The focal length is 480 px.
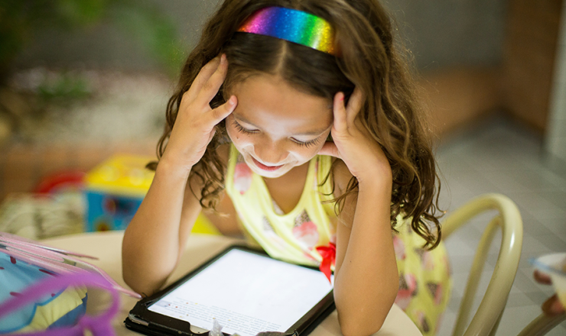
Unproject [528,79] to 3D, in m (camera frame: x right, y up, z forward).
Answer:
(2.07, 0.75, 4.02)

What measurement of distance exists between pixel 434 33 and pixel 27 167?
330 cm

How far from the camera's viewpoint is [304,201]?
3.30 feet

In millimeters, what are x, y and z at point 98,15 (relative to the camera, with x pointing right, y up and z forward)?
(-1022, 844, 2633)

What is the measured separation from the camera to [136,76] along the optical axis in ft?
11.8

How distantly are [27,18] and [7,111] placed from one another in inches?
21.8

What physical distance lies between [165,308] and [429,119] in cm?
58

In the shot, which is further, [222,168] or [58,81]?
[58,81]

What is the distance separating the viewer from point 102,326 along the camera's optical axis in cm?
52

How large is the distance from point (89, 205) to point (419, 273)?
1.40m

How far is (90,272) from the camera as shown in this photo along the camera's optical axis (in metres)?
0.61

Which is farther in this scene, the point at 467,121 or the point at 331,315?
the point at 467,121

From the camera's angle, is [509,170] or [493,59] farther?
[493,59]

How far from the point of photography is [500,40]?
4.44 meters

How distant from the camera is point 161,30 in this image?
2.73m

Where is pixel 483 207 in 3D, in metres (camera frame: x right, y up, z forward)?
(0.40, -0.08, 0.95)

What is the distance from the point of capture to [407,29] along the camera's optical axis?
374 cm

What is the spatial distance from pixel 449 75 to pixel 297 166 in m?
3.41

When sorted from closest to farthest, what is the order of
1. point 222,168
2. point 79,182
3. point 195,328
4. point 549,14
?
point 195,328 → point 222,168 → point 79,182 → point 549,14

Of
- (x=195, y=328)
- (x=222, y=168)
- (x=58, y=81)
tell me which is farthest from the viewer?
(x=58, y=81)

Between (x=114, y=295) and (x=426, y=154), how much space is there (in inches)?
21.9

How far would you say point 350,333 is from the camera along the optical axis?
0.73 m

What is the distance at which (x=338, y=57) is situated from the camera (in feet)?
2.25
